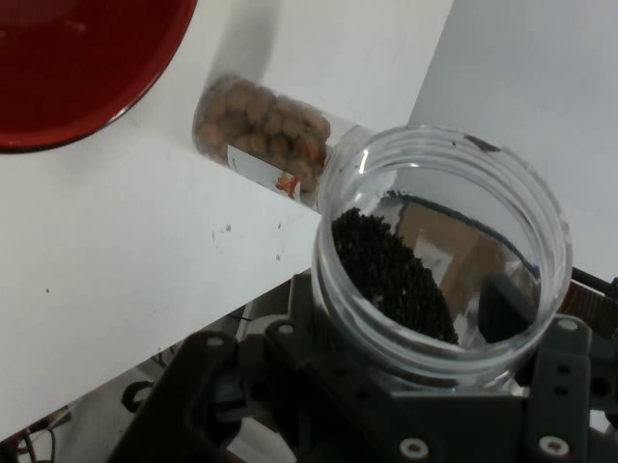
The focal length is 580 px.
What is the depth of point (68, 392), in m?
0.408
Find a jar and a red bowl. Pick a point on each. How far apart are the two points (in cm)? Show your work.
Jar: at (277, 140), depth ≈ 37.5 cm
Red bowl: at (80, 60), depth ≈ 24.9 cm
Offset across the image ≈ 7.7 cm
Depth offset = 37.5 - 24.9 = 12.6 cm
Total distance = √(offset across the image² + depth offset²) = √(7.7² + 12.6²) = 14.8 cm
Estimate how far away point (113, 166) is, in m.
0.350
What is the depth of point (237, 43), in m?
0.402
